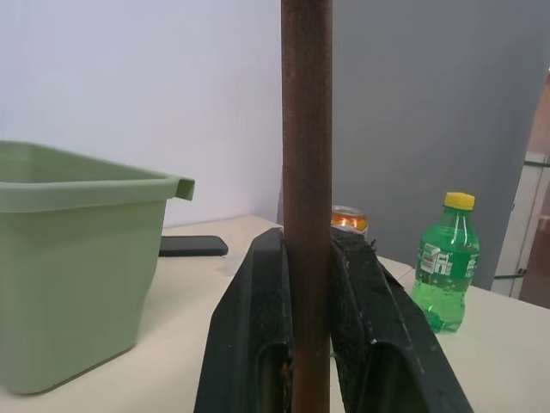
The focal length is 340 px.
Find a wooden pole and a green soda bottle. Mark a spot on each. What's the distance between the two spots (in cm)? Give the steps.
Wooden pole: pixel (306, 25), depth ≈ 7.3 cm
Green soda bottle: pixel (449, 244), depth ≈ 36.6 cm
Difference across the image ≈ 19.8 cm
Depth difference = 36.6 - 7.3 = 29.3 cm
Distance = √(difference across the image² + depth difference²) = √(19.8² + 29.3²) = 35.4 cm
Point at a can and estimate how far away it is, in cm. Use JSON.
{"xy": [348, 218], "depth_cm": 43.0}
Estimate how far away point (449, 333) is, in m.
0.388
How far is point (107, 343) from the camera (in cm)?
27.0
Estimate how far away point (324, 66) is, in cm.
7.6
